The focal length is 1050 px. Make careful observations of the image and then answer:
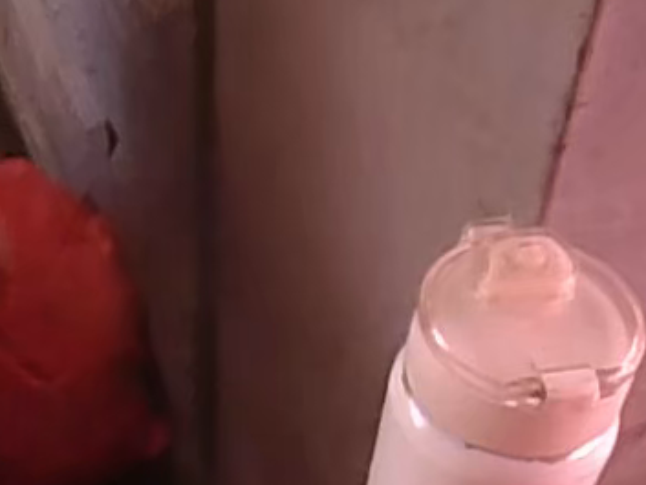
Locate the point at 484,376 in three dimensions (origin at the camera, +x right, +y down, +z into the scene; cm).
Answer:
(4.5, 3.9, 30.6)

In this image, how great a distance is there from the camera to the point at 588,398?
0.302 meters

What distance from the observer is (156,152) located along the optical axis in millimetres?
685

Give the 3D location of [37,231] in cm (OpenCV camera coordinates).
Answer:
(-23.8, -0.9, 86.3)

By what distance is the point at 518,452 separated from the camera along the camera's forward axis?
313mm

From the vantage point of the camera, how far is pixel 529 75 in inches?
13.28

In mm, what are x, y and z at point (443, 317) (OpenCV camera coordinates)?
(36, 23, 323)

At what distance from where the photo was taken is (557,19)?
0.317 meters

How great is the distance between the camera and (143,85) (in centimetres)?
66.1

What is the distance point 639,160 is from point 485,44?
0.202ft

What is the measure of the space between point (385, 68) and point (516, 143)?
0.086 meters

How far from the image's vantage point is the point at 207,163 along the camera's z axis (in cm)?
61.8

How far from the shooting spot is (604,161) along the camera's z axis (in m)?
0.343

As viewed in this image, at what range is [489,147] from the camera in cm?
36.8
